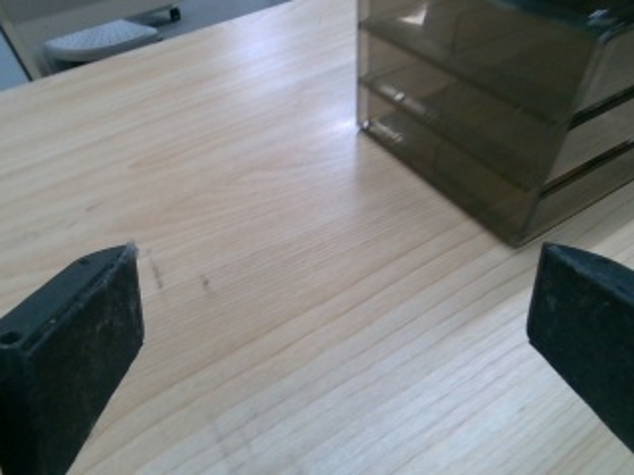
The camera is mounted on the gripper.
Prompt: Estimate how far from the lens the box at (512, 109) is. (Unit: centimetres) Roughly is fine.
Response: The depth of the box at (512, 109) is 18 centimetres.

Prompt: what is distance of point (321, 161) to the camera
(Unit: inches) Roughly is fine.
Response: The z-distance from the camera to point (321, 161) is 11 inches.

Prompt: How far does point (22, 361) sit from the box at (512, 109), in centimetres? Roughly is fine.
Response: The 3D distance between the box at (512, 109) and point (22, 361) comes to 19 centimetres.

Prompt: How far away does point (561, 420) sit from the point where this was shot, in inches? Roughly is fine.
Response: Relative to the camera, point (561, 420) sits at a depth of 6 inches.

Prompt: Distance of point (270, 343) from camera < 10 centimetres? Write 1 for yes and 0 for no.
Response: 0

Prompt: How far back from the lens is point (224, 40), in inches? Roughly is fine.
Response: Seen from the camera, point (224, 40) lies at a depth of 16 inches.

